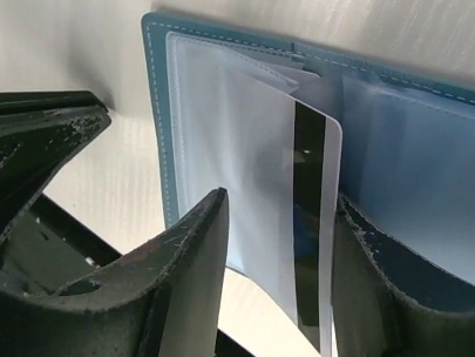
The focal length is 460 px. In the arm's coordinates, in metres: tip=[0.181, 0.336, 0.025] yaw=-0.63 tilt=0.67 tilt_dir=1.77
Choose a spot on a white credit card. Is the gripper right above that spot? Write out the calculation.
White credit card: at (312, 203)
Going straight down, the gripper lands at: (277, 197)
Error right in the image ≈ 0.015 m
Error up in the image ≈ 0.005 m
Image right, in the arm's axes = (cos(yaw), sin(yaw)) = (cos(-0.63), sin(-0.63)) = (0.808, -0.589)
Image up, in the arm's axes = (-sin(yaw), cos(yaw)) = (0.589, 0.808)
Move = error right × image right + error up × image up = 0.015 × (0.808, -0.589) + 0.005 × (0.589, 0.808) = (0.015, -0.005) m
New position = tip + move = (0.181, 0.336) + (0.015, -0.005) = (0.196, 0.331) m
Length of the move = √(0.015² + (-0.005)²) = 0.016 m
Lined up (within 0.02 m)? 0.016 < 0.02, so yes
